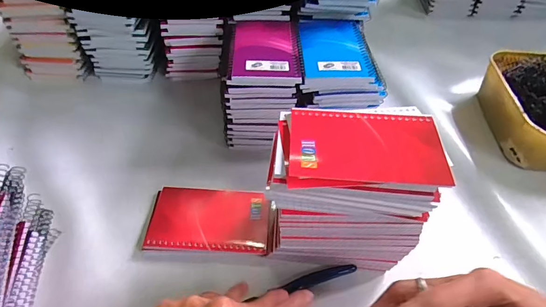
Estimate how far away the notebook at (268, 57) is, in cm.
44.8
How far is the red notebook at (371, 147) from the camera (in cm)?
30.4
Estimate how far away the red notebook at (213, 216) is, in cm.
40.4
